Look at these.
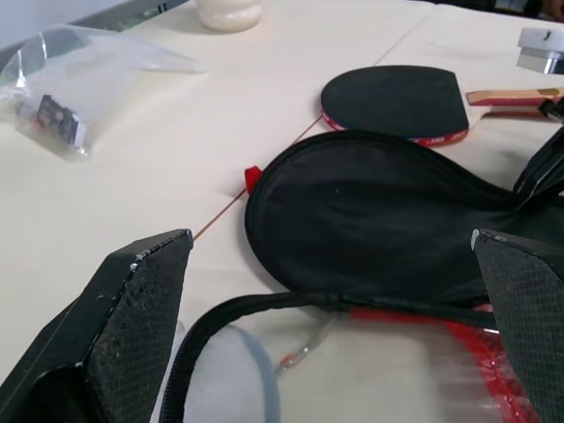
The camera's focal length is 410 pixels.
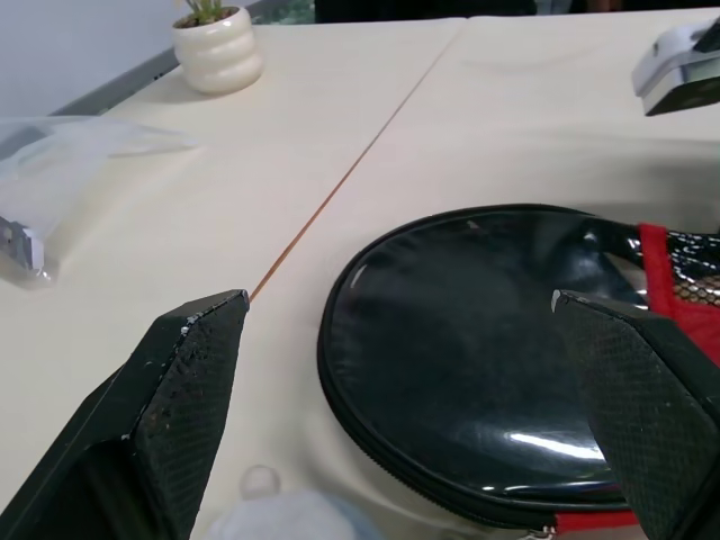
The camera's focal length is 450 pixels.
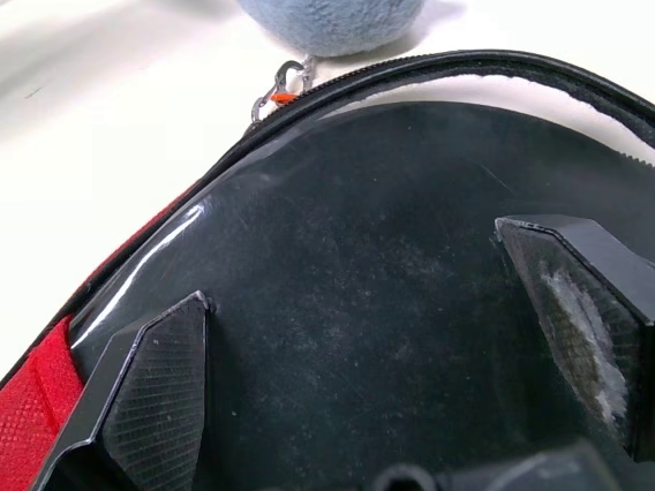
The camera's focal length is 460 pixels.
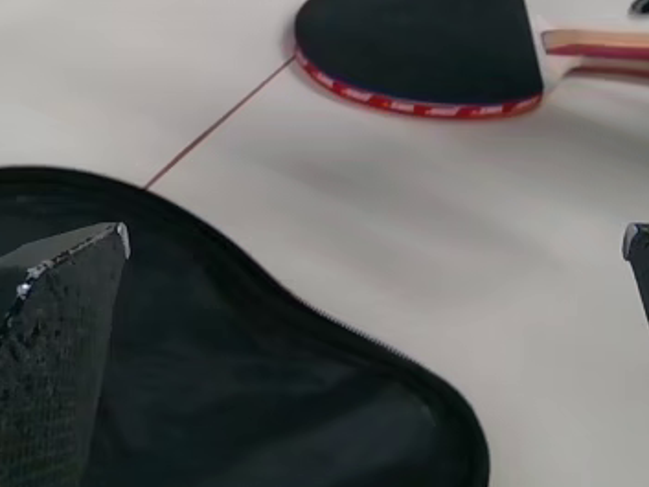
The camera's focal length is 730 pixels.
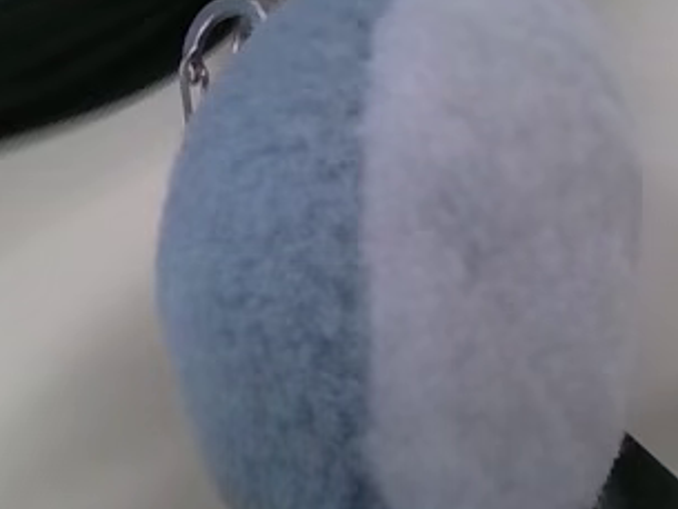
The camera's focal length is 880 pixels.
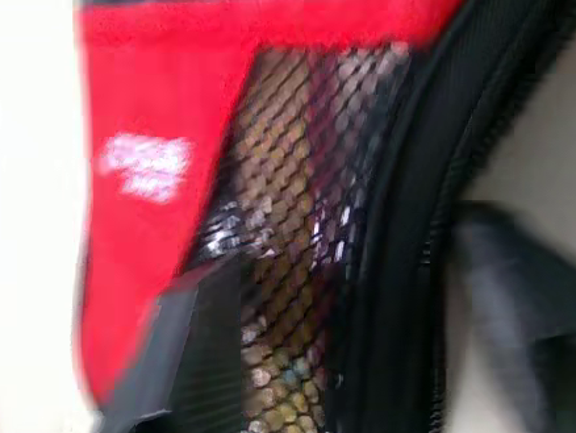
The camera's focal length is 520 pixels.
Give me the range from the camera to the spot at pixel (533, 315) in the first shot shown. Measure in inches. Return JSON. {"estimate_in": 2.9}
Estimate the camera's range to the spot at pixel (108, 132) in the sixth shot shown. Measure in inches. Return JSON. {"estimate_in": 5.6}
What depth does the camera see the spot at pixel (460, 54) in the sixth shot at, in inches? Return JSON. {"estimate_in": 3.1}
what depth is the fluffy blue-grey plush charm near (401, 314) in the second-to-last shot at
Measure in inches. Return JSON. {"estimate_in": 2.3}
